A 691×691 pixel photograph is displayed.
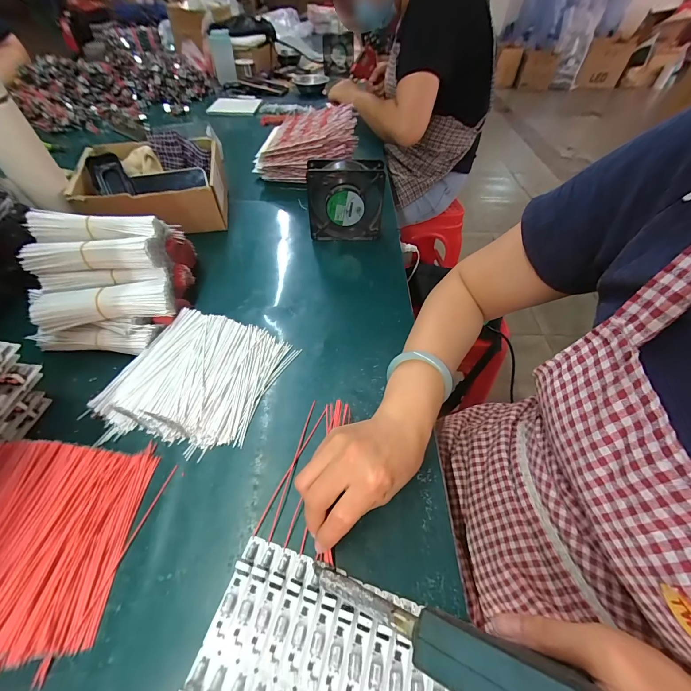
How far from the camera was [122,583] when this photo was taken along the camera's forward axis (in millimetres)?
264

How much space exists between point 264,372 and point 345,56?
4.793ft

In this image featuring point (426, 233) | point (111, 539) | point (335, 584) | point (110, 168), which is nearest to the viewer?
point (335, 584)

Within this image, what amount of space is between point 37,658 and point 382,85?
128.2 centimetres

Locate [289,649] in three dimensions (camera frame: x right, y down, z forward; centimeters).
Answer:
(-4.2, 22.6, 23.6)

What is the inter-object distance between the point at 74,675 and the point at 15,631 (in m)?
0.05

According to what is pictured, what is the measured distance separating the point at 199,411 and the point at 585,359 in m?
0.35

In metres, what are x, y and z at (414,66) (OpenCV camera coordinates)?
(0.152, -0.614, 0.697)

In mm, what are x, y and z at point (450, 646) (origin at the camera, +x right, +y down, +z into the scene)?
(55, 157, 166)

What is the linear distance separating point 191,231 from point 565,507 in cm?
65.6

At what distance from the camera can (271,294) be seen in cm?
48.0

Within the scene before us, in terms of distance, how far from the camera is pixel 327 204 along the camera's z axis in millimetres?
507

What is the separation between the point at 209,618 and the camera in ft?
0.82

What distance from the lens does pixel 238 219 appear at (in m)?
0.60

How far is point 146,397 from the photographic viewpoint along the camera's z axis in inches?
13.59

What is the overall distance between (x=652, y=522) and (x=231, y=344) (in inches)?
15.63

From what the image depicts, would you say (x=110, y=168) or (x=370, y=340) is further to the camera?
(x=110, y=168)

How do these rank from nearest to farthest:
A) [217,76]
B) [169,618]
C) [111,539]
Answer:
[169,618]
[111,539]
[217,76]

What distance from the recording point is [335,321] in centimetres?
45.0

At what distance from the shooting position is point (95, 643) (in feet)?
0.79

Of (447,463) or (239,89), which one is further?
(239,89)

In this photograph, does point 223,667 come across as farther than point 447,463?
No

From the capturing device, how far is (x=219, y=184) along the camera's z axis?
0.57 meters
